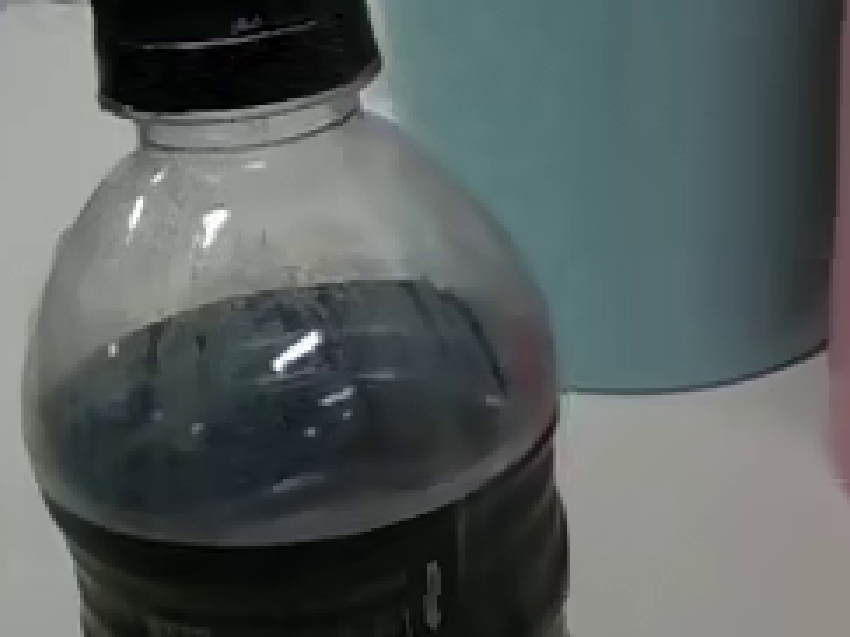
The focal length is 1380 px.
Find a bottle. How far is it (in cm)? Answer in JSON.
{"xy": [292, 439], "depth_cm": 15.3}
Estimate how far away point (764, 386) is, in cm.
41.2
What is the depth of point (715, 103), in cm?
36.2
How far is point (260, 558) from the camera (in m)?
0.156
